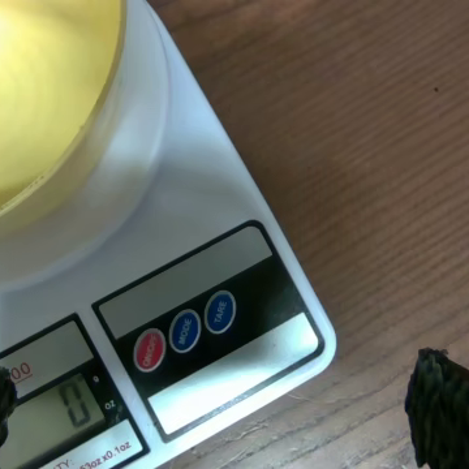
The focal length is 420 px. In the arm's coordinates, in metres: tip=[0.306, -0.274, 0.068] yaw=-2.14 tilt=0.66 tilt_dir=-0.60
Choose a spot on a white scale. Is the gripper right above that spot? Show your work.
White scale: pixel (198, 223)
Where the gripper would land: (205, 361)
Gap right in the image ~ -0.004 m
Gap up in the image ~ 0.049 m
Image right, in the arm's axes = (cos(yaw), sin(yaw)) = (cos(-2.14), sin(-2.14)) = (-0.539, -0.842)
Image up, in the arm's axes = (-sin(yaw), cos(yaw)) = (0.842, -0.539)
Move = gap right * image right + gap up * image up = -0.004 * (-0.539, -0.842) + 0.049 * (0.842, -0.539) = (0.043, -0.023) m
Goal = tip + move = (0.306, -0.274) + (0.043, -0.023) = (0.349, -0.297) m
Distance to move = sqrt(0.043**2 + (-0.023)**2) = 0.049 m
Lined up (within 0.02 m)? 0.049 >= 0.02, so no
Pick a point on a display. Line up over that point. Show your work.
Display: pixel (60, 404)
Where the gripper would land: (205, 361)
Gap right in the image ~ -0.051 m
Gap up in the image ~ -0.016 m
Image right, in the arm's axes = (cos(yaw), sin(yaw)) = (cos(-2.14), sin(-2.14)) = (-0.539, -0.842)
Image up, in the arm's axes = (-sin(yaw), cos(yaw)) = (0.842, -0.539)
Move = gap right * image right + gap up * image up = -0.051 * (-0.539, -0.842) + (-0.016) * (0.842, -0.539) = (0.014, 0.052) m
Goal = tip + move = (0.306, -0.274) + (0.014, 0.052) = (0.320, -0.222) m
Distance to move = sqrt(0.014**2 + 0.052**2) = 0.054 m
Already lined up (within 0.02 m)? 0.054 >= 0.02, so no
